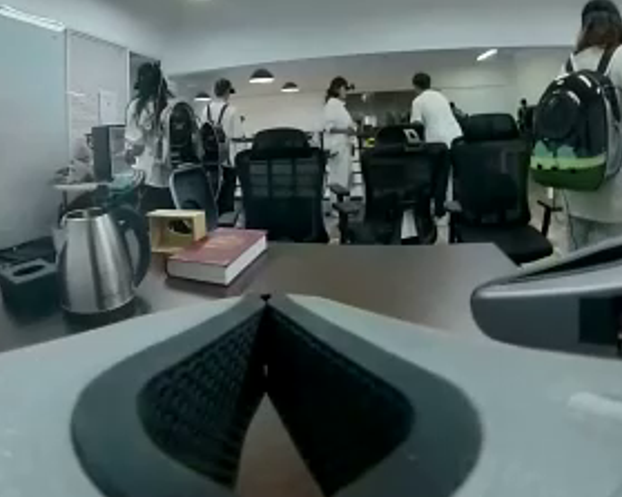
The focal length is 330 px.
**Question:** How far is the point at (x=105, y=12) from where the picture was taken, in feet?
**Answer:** Around 9.6 feet

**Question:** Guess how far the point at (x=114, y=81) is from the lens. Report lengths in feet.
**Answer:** Around 11.2 feet

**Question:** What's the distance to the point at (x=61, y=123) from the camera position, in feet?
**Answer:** Around 9.1 feet

